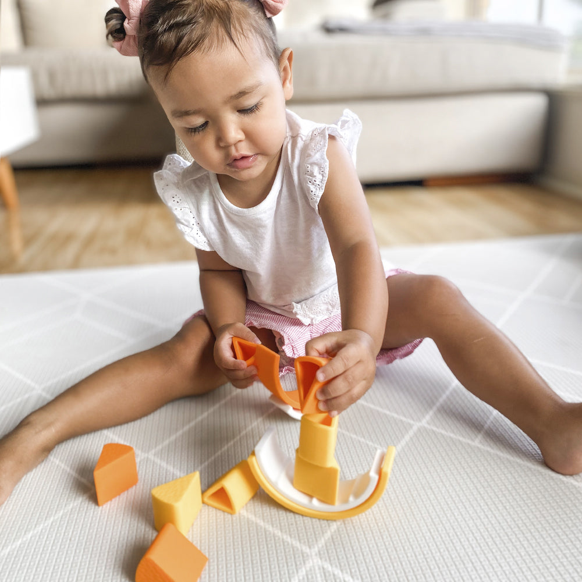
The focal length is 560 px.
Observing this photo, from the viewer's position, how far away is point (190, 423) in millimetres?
631

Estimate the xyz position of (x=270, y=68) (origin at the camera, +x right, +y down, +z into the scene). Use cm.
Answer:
(-2, -22, 54)

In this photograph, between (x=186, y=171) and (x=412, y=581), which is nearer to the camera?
(x=412, y=581)

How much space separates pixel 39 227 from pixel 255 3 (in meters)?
1.20

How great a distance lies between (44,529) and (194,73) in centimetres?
43

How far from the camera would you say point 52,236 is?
1.45m

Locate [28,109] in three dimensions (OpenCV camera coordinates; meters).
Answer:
(-0.84, -0.58, 1.78)

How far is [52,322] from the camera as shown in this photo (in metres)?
0.90

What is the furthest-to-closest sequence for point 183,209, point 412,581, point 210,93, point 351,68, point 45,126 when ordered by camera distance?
point 45,126
point 351,68
point 183,209
point 210,93
point 412,581

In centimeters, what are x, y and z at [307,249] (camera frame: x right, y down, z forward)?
(2, -5, 65)

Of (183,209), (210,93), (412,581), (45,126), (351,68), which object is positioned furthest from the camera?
(45,126)

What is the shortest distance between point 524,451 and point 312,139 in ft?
1.28

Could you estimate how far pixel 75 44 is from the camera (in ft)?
7.87

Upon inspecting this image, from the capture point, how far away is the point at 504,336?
60 centimetres

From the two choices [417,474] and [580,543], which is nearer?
[580,543]

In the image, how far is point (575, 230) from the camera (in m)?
1.34

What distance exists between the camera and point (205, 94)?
50 centimetres

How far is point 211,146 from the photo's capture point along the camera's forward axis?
21.0 inches

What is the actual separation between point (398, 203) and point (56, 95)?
1.31 m

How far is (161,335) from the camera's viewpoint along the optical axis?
2.75 ft

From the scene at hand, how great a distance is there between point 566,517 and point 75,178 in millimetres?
2082

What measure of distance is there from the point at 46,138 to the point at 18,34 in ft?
2.16

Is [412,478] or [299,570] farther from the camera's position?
[412,478]
